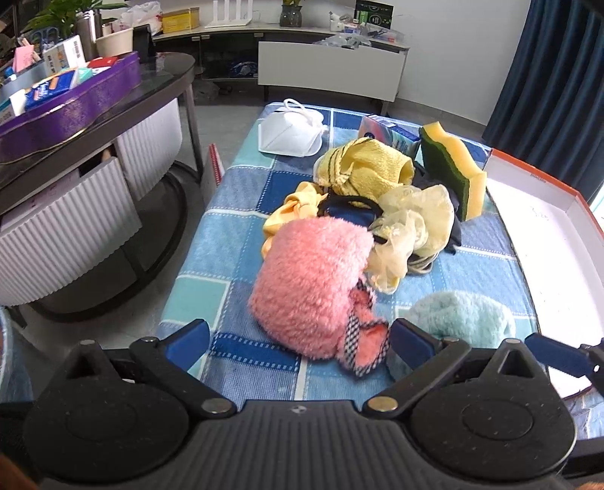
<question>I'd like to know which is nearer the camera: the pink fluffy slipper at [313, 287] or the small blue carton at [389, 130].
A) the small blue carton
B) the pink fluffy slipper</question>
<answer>B) the pink fluffy slipper</answer>
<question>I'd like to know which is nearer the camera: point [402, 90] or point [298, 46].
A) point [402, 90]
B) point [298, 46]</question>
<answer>B) point [298, 46]</answer>
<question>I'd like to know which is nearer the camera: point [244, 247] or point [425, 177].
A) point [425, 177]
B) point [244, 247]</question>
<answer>B) point [244, 247]</answer>
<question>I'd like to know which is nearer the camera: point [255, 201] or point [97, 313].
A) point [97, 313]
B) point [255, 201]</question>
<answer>B) point [255, 201]</answer>
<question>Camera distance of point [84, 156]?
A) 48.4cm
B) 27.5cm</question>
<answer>B) 27.5cm</answer>
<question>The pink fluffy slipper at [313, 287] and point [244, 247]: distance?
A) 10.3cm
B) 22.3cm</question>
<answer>A) 10.3cm</answer>
